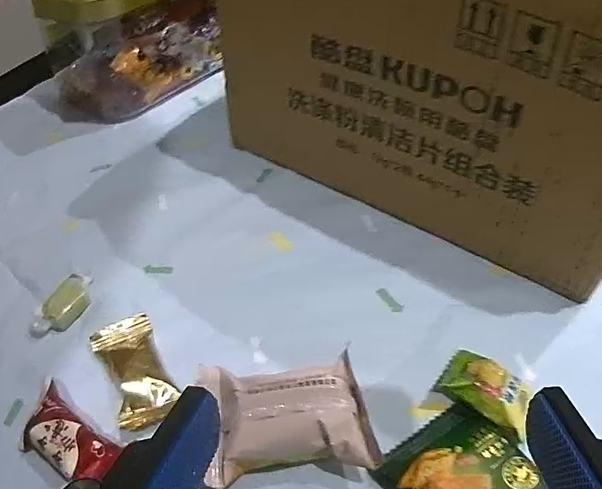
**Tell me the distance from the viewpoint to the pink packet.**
15.8 centimetres.

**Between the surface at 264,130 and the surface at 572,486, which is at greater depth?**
The surface at 264,130.

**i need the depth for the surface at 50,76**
117.4 centimetres.

